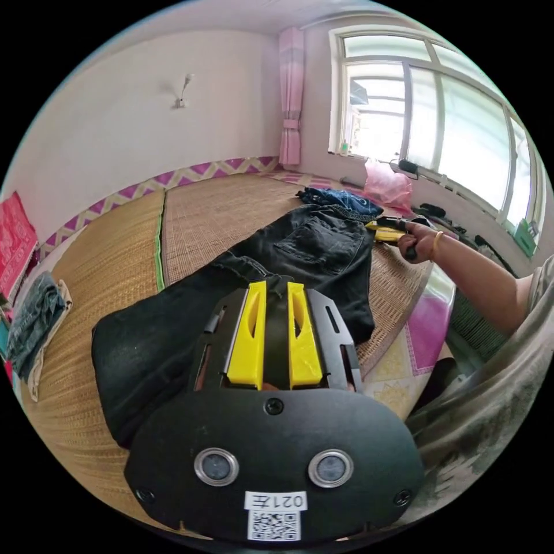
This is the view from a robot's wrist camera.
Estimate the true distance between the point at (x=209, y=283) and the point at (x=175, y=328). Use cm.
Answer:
13.1 centimetres
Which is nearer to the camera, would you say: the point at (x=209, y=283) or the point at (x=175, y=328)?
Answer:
the point at (x=175, y=328)
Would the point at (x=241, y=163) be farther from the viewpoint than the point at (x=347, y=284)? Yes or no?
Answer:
yes
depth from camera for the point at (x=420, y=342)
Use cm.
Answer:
27.6 centimetres
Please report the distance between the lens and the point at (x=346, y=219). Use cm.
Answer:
59.4 centimetres
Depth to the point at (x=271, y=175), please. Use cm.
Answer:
170.4 centimetres
